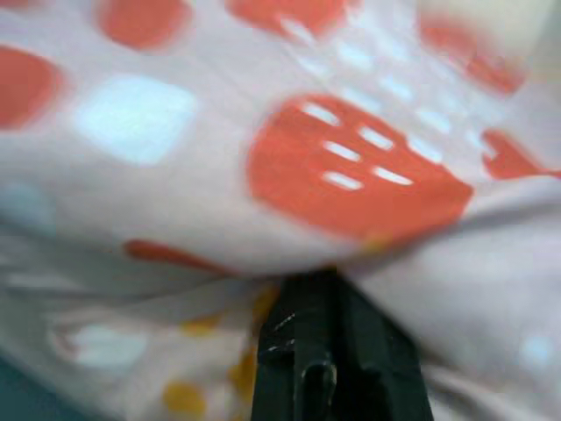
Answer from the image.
Roughly how far is the surface at (214, 184) from the spotted cloth near (351, 175) in the actual scene? (in cm) Roughly is fine.

Best guess: 3 cm.

Need depth of the surface at (109, 117) from the camera. (in cm) Roughly is fine.

I'd estimate 7 cm.

What depth does the camera see the spotted cloth near (351, 175) at? (in cm) Roughly is fine.

7 cm from the camera.

Tell me how far into the scene the surface at (282, 218) sits, measured from the camera. (in cm) Roughly is fine.

I'd estimate 7 cm.

How far is the surface at (450, 376) away from the surface at (282, 218)? (in cm) Roughly is fine.

Looks like 5 cm.

